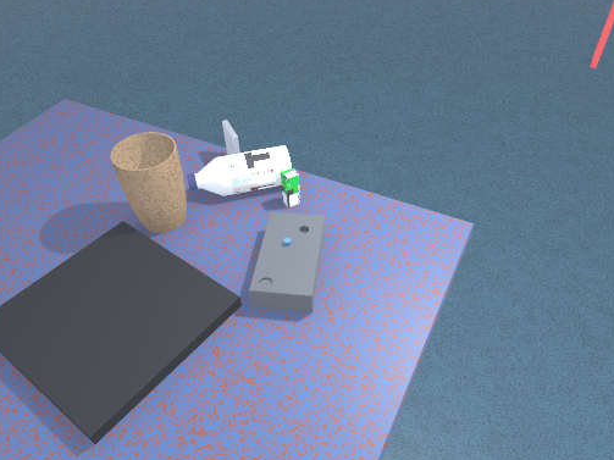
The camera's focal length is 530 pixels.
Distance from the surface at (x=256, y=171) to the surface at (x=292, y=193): 6.9 cm
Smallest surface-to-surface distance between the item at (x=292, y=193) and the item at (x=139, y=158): 15.1 cm
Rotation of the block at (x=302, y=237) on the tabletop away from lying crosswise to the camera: 82 degrees
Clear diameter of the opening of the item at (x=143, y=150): 8.7 cm
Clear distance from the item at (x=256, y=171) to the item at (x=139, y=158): 1.2 cm
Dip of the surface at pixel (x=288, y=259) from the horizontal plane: 0 degrees
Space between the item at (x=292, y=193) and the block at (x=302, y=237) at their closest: 5.0 cm
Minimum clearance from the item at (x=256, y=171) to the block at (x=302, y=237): 8.0 cm
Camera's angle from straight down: 45 degrees
